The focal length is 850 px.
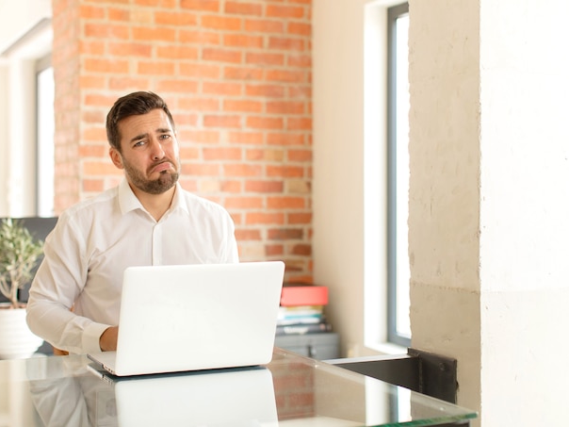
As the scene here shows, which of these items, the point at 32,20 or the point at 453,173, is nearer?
the point at 453,173

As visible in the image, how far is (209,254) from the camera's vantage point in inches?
115

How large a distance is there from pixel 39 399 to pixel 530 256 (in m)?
1.30

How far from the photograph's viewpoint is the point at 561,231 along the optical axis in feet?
7.52

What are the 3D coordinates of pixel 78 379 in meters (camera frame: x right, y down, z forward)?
(-0.43, 0.35, 1.79)

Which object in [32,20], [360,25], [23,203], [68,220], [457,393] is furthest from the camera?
[23,203]

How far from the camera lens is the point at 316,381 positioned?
69.7 inches

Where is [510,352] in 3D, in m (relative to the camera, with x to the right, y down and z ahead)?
(0.58, 0.36, 2.20)

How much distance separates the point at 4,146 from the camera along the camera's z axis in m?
8.57

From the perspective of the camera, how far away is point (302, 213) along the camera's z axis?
4.65 meters

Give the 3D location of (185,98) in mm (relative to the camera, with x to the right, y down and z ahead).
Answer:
(-505, -584, 4338)

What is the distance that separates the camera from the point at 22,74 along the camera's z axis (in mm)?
8175

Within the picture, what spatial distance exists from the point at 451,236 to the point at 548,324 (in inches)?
13.6

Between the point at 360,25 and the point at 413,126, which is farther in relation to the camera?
the point at 360,25

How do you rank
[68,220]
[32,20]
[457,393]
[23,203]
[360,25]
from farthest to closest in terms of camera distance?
[23,203] → [32,20] → [360,25] → [68,220] → [457,393]

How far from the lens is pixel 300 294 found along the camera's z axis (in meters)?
4.25

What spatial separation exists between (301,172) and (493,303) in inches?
100

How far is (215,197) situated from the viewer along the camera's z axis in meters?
4.44

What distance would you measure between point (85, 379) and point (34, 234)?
2354 millimetres

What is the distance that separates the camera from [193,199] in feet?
9.74

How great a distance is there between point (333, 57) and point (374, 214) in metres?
0.87

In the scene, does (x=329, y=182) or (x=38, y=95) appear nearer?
(x=329, y=182)

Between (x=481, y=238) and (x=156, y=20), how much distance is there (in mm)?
2599
